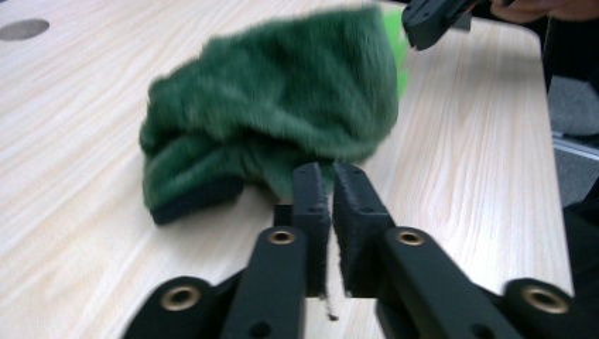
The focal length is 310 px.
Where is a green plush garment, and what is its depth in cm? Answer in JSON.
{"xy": [281, 100], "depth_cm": 17.5}
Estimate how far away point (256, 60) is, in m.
0.176
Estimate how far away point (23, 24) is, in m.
0.336
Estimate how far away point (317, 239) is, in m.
0.076
